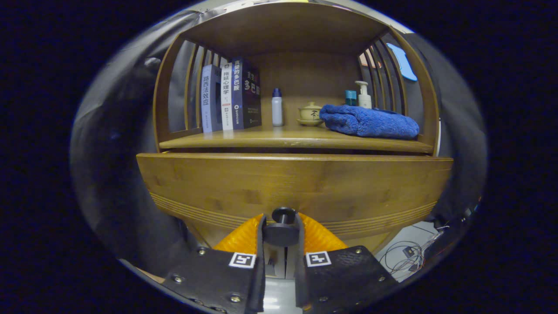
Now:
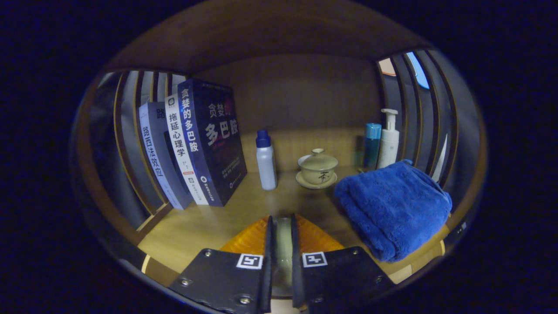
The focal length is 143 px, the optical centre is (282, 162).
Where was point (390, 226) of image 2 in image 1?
[345, 109]
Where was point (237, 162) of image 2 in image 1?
[257, 111]
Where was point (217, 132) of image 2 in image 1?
[249, 86]
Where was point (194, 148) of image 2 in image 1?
[236, 88]
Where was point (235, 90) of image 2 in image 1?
[261, 70]
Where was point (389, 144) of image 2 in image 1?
[363, 102]
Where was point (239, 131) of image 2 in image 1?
[260, 95]
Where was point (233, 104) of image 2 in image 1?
[258, 77]
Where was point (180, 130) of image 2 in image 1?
[229, 80]
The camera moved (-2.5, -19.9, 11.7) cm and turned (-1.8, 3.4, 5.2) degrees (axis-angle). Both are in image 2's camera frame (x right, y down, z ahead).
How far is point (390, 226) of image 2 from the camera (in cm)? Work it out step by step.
Same point in image 1: (345, 109)
Lens distortion: too large to triangulate
Depth by eye ~ 10.1 cm
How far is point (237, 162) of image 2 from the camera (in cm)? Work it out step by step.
Same point in image 1: (257, 111)
Lens distortion: too large to triangulate
Depth by eye ~ 31.8 cm
